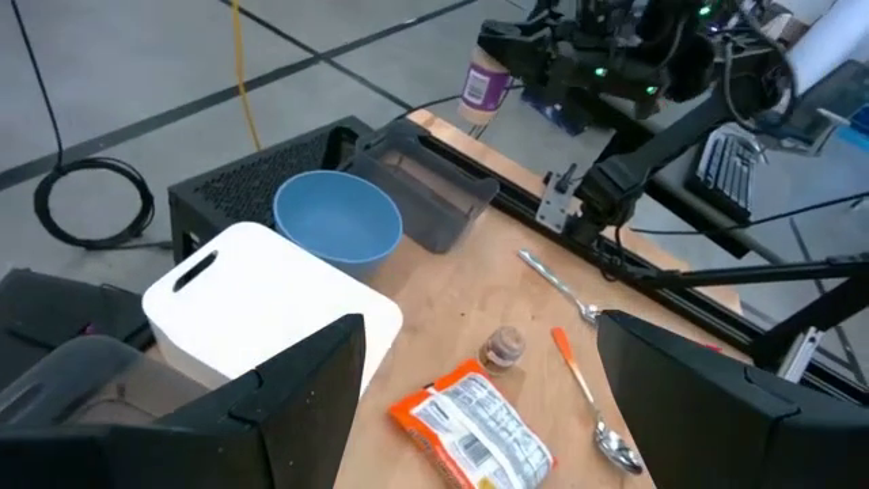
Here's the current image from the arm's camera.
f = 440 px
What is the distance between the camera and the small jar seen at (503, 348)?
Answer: about 49.3 cm
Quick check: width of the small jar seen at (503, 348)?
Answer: about 5.6 cm
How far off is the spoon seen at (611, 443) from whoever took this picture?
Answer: about 50.6 cm
